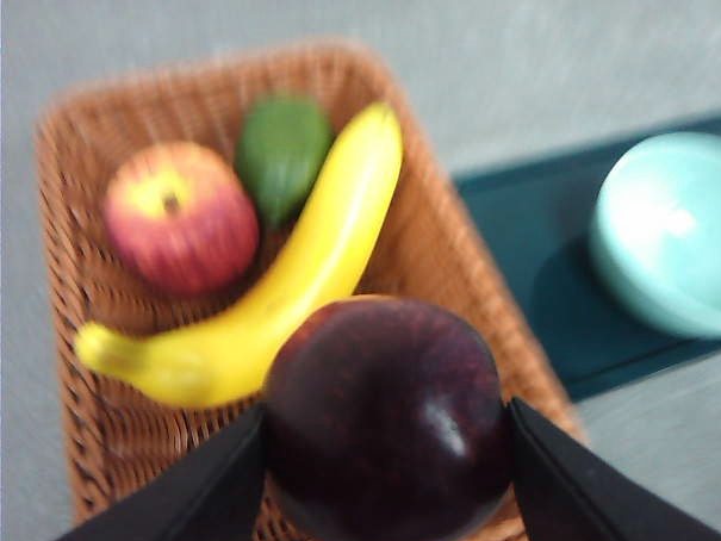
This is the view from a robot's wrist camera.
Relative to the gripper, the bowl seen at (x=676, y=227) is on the right.
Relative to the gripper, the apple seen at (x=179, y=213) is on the left.
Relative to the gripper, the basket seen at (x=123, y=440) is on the left.
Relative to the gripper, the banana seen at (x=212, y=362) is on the left.
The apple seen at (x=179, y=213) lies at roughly 25 cm from the camera.
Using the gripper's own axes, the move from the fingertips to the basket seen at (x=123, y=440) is 11 cm to the left, 7 cm down and 9 cm forward.
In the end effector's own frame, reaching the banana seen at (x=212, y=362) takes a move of 8 cm to the left, 4 cm down and 10 cm forward.
